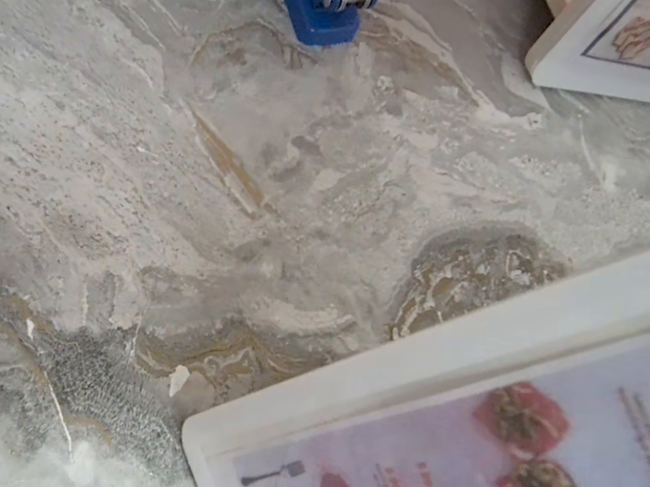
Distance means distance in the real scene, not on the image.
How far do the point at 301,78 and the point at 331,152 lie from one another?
0.118 feet

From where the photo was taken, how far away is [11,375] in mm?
211

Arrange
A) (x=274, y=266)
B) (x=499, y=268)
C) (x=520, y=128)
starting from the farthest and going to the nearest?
1. (x=520, y=128)
2. (x=499, y=268)
3. (x=274, y=266)

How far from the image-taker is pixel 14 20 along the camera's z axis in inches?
10.02

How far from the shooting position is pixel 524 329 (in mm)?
160

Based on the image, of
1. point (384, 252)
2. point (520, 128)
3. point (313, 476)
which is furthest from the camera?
point (520, 128)

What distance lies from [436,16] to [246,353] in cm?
20.4

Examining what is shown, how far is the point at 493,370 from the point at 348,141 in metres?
0.177

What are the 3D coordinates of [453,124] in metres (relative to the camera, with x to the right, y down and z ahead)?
(0.058, -0.052, 0.359)

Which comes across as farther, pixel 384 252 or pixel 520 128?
pixel 520 128

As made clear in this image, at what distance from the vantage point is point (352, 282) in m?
0.301

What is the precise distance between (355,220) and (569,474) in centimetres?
17.1

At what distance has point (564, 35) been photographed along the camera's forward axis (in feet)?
1.217

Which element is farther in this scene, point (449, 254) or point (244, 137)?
point (449, 254)

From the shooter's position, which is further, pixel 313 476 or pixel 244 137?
pixel 244 137

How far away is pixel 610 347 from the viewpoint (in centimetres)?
14.9

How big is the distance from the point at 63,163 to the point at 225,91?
83 mm

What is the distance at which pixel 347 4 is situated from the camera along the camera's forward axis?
31.6cm

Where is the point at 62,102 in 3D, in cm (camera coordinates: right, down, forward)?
(-10.7, -5.5, 25.4)

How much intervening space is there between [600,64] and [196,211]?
235 millimetres

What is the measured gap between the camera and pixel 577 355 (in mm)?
153

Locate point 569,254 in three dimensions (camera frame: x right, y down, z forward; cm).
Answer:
(11.6, 0.9, 37.3)

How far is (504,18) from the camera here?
40.1 centimetres
